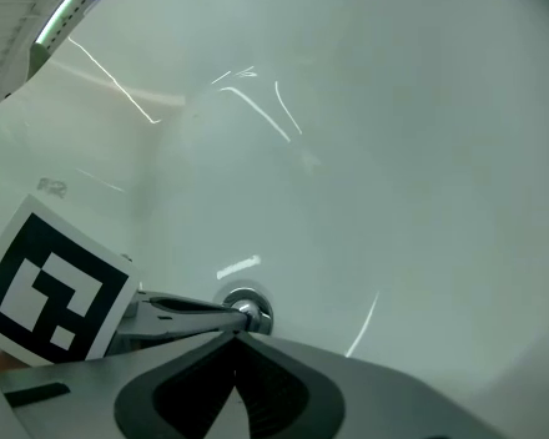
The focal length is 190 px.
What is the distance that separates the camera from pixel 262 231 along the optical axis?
215 mm

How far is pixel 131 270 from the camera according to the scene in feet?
0.223

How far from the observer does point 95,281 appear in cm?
5.5

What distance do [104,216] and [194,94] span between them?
0.444m

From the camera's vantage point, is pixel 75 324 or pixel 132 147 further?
pixel 132 147

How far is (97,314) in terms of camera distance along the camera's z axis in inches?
2.09

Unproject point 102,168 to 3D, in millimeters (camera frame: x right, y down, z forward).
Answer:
(-384, -131, 322)

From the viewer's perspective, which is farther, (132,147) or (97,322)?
(132,147)

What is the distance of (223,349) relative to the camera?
0.075 meters

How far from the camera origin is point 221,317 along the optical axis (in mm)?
136

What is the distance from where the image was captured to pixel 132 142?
0.431m

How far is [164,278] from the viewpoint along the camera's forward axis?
0.243m

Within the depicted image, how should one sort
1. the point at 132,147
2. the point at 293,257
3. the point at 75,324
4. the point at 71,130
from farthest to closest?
the point at 132,147 > the point at 71,130 > the point at 293,257 > the point at 75,324

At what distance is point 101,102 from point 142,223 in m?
0.468

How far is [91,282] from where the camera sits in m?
0.054

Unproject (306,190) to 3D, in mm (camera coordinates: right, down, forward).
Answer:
(35, -32, 210)

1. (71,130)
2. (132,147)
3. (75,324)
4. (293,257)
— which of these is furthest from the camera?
(132,147)

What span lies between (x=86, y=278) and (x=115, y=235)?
31.6cm

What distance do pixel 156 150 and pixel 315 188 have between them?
451mm

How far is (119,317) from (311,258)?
163 mm

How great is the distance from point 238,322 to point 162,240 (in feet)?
0.692

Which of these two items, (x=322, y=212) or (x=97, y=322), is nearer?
(x=97, y=322)

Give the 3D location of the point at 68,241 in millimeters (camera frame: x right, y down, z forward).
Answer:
(-85, 7, 50)
